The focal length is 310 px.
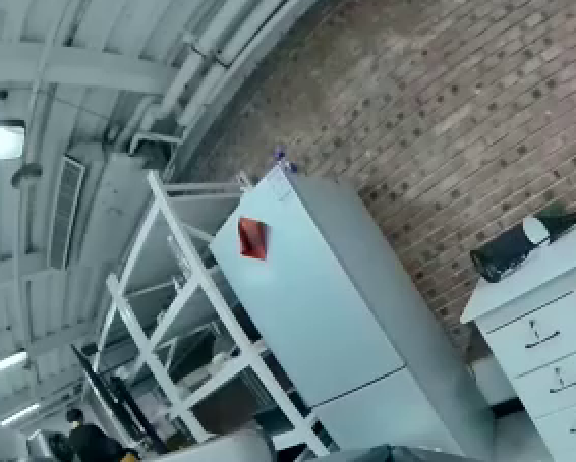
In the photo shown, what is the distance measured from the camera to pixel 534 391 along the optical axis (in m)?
0.646

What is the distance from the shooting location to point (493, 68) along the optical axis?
112.7 centimetres

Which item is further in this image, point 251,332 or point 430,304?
point 251,332

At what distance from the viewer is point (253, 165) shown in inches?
79.93

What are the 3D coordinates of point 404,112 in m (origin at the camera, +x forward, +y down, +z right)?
(1.408, -0.587, 0.517)

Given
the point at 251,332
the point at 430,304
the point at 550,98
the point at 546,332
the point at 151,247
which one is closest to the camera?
the point at 546,332

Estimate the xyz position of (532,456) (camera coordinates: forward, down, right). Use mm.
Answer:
(707, 856, 887)

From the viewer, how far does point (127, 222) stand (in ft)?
8.535

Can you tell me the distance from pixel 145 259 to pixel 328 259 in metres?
1.265

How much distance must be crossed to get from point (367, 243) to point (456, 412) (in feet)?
2.582

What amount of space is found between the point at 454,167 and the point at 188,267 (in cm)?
128.3

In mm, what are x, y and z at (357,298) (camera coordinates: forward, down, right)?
(975, 217, 219)

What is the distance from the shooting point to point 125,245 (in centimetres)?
279.8

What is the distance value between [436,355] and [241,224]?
94.4cm

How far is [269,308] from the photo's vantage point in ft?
4.000

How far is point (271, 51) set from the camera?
1.892 meters

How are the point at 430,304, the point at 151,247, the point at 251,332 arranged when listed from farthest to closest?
the point at 151,247 → the point at 251,332 → the point at 430,304

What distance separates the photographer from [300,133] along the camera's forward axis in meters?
1.790

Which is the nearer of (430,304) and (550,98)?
(550,98)

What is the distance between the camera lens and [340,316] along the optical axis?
40.20 inches

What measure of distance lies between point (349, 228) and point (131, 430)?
2.209m

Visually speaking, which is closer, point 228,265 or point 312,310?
point 312,310

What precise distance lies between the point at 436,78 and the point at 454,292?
1029mm
